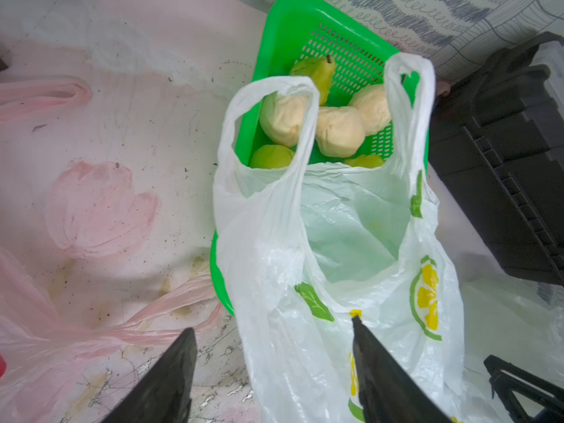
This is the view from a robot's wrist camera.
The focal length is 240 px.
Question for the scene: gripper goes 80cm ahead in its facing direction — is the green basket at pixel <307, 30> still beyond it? No.
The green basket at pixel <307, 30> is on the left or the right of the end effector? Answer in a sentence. The green basket at pixel <307, 30> is positioned to the gripper's right.
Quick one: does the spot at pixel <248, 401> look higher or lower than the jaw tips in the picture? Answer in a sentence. In the picture, the spot at pixel <248, 401> appears lower than the jaw tips.
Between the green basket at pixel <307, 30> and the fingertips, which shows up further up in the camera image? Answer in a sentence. In the camera image, the green basket at pixel <307, 30> appears further up.
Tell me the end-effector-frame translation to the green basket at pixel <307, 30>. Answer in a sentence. In the end effector's own frame, reaching the green basket at pixel <307, 30> takes a move of 4.4cm right, 14.2cm up and 32.8cm forward.
